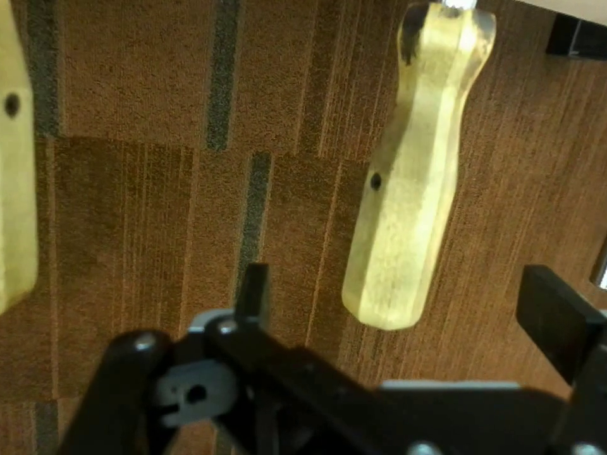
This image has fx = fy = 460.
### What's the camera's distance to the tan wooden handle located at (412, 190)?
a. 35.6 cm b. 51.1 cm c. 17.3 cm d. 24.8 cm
c.

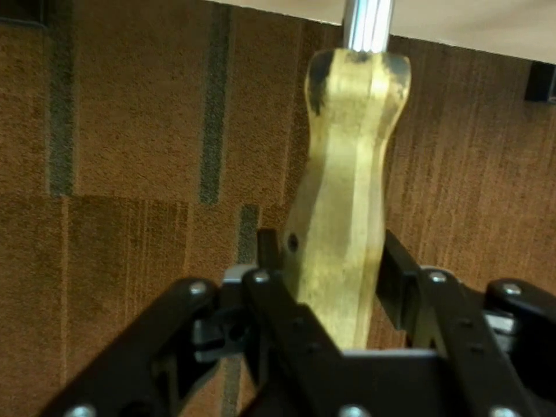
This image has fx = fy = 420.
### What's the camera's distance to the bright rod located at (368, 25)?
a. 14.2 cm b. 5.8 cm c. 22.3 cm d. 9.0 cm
a.

